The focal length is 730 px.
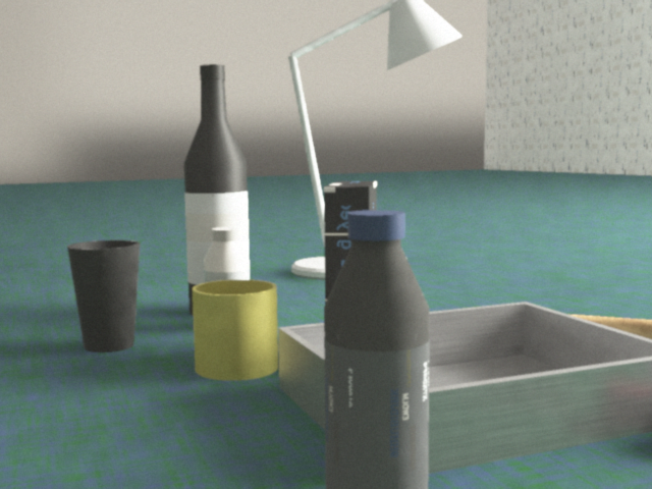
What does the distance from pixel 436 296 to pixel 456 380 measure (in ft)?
1.191

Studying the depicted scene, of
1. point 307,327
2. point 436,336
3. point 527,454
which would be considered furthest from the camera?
point 436,336

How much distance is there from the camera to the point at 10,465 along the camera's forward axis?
18.25 inches

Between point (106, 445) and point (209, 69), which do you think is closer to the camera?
point (106, 445)

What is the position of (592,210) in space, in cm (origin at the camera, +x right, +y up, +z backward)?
(79.6, 10.2, -221.6)

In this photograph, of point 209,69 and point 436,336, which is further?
point 209,69

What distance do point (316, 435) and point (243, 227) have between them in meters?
0.405

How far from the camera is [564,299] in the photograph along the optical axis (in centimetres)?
96.5

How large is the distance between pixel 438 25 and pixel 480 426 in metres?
0.782

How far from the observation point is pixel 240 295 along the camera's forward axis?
0.626 metres

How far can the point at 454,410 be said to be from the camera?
0.456 m

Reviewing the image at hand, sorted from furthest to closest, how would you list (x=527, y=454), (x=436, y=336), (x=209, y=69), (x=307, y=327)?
(x=209, y=69) → (x=436, y=336) → (x=307, y=327) → (x=527, y=454)

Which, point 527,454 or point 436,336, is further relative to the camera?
point 436,336

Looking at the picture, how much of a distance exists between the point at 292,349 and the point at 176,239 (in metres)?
1.094

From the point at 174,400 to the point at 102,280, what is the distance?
18.1 centimetres

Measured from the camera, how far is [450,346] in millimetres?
669

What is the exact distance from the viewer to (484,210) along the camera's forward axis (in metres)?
2.263

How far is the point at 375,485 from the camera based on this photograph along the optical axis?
0.376m

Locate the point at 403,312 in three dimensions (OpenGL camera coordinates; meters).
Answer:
(0.039, -0.034, -0.368)

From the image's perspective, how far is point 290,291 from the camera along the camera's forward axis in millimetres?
1024

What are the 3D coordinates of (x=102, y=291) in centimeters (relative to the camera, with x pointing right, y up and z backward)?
(-22.1, -4.7, -70.8)

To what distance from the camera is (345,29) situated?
1118mm

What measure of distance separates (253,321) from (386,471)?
27.9cm
